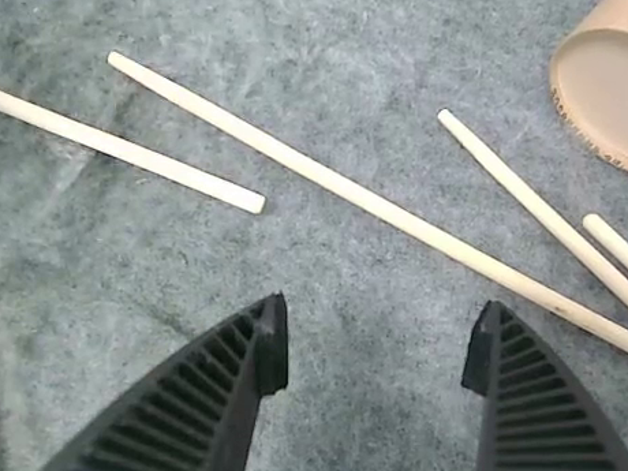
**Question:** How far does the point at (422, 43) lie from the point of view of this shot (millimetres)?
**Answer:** 209mm or so.

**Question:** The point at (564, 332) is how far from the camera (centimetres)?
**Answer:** Approximately 17.6cm.

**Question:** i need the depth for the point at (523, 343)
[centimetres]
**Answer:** Close to 11.5cm.

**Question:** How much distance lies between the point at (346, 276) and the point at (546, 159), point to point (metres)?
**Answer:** Approximately 0.075m.

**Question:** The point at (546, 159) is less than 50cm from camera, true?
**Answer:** Yep.

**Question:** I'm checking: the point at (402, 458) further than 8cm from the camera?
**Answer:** Yep.

